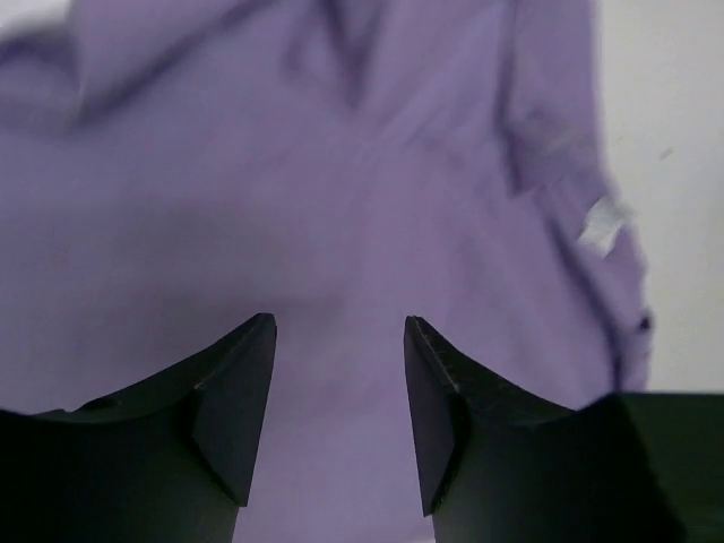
Q: Can you tell how far the spot at (131,407) is from the camera?
(a) 3.4 cm (b) 7.2 cm
A: (b) 7.2 cm
Q: Can you tell how far the spot at (535,399) is from the camera?
(a) 7.8 cm (b) 5.0 cm
A: (a) 7.8 cm
Q: Can you tell how far the spot at (679,144) is from the camera?
(a) 33.1 cm (b) 64.9 cm
A: (a) 33.1 cm
